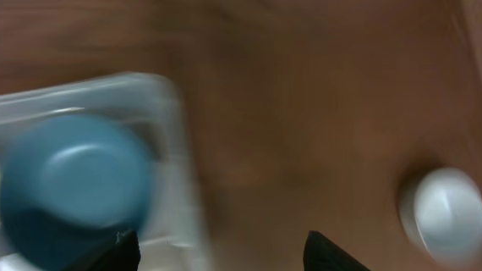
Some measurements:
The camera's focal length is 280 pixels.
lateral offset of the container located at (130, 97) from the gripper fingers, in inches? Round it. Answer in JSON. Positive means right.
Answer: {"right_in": -5}
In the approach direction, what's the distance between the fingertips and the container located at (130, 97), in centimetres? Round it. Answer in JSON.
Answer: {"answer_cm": 32}
